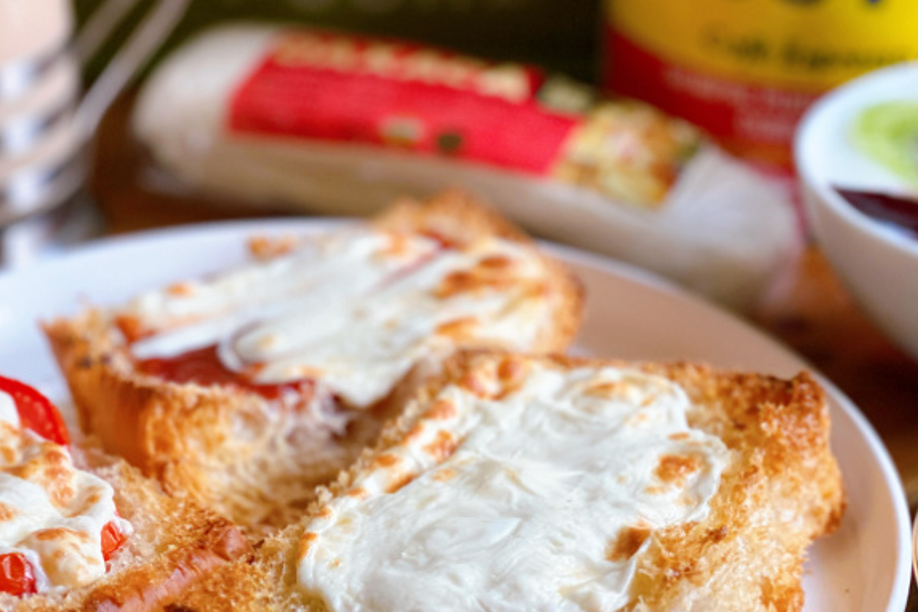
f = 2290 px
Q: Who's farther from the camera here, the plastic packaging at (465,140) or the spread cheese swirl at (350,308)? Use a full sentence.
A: When the plastic packaging at (465,140) and the spread cheese swirl at (350,308) are compared by camera distance, the farther is the plastic packaging.
